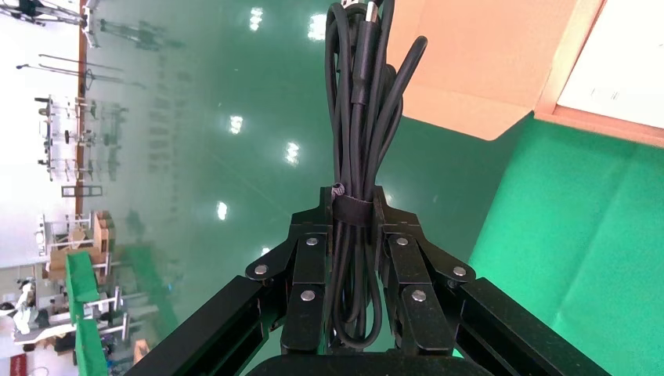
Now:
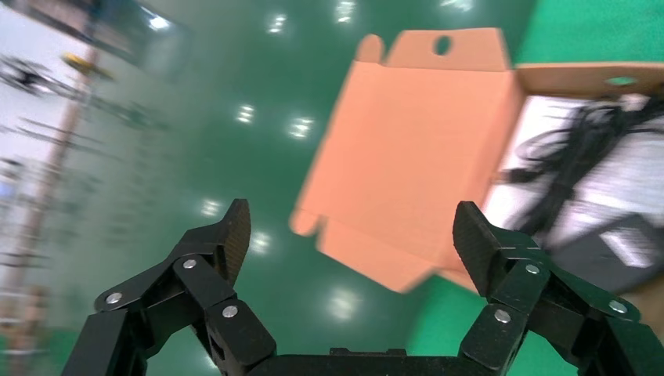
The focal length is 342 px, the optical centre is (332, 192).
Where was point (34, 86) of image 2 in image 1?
[40, 16]
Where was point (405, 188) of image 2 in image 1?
[495, 37]
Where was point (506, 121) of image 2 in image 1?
out of view
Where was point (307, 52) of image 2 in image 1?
out of view
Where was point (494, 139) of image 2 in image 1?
out of view
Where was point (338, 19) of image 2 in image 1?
out of view
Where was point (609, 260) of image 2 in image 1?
out of view
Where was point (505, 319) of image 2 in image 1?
on the gripper
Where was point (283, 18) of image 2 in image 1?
out of view
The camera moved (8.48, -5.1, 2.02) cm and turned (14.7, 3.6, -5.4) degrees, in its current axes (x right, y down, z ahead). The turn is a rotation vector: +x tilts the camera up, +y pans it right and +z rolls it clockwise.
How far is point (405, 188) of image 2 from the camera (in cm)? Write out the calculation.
In image 1: (495, 37)
Lens distortion: small
With the camera's turn undone = (495, 37) rotated by (-14.7, -3.6, 5.4) degrees = (468, 149)
Disparity in x = 468 − 405 = 63 px
Pixels from centre = 468 − 332 = 136 px
Depth = (focal length × move right − pixels from centre × move ahead) ÷ disparity = (342 × 8.48 − 136 × 2.02) ÷ 63 = (2900.16 − 274.72) ÷ 63 = 2625.44 ÷ 63 = 41.7 cm
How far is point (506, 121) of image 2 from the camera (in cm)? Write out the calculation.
In image 1: out of view, so can't triangulate
Estimated depth ≈ 36.9 cm
